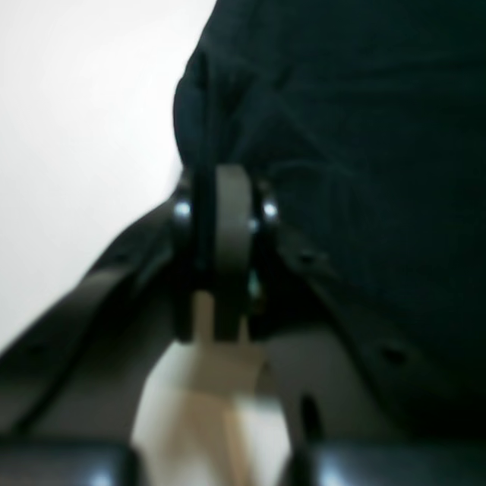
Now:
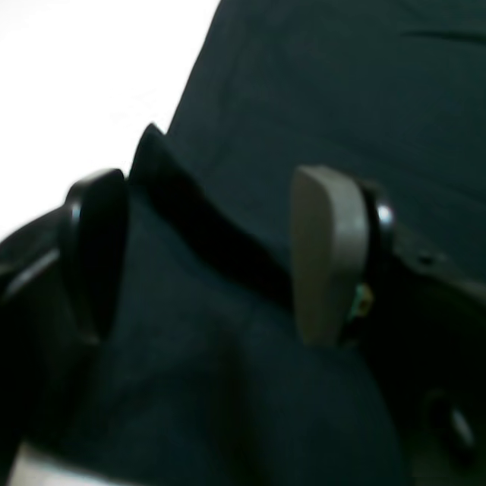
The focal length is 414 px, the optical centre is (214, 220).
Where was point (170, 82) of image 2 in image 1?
out of view
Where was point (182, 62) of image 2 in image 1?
out of view
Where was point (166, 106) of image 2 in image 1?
out of view
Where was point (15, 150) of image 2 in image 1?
out of view
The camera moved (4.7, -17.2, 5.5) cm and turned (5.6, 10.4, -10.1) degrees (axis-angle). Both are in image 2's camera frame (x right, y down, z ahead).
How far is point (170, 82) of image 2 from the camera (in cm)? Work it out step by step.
Match in image 1: out of view, so can't triangulate
Depth: about 23.7 cm
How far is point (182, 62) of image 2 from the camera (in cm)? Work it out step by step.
Match in image 1: out of view, so can't triangulate
Depth: about 24.4 cm
